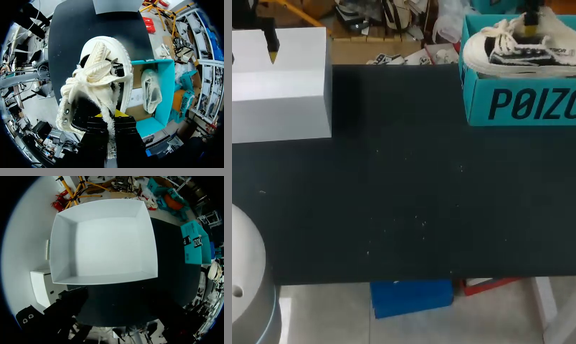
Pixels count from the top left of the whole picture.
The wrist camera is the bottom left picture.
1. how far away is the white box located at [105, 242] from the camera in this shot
~33.9 cm
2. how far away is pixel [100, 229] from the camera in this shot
~33.7 cm
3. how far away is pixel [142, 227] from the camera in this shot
~27.5 cm
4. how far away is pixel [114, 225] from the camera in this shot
~33.7 cm
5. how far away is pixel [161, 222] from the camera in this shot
~34.3 cm
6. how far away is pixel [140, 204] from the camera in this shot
~22.3 cm
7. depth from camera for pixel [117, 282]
~21.2 cm
